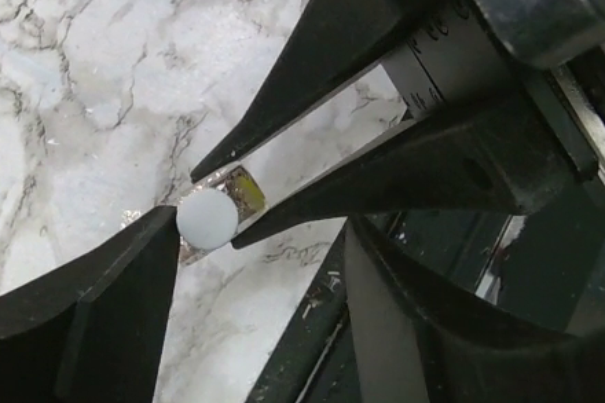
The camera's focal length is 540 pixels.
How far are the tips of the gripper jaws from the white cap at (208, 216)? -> about 0.8 in
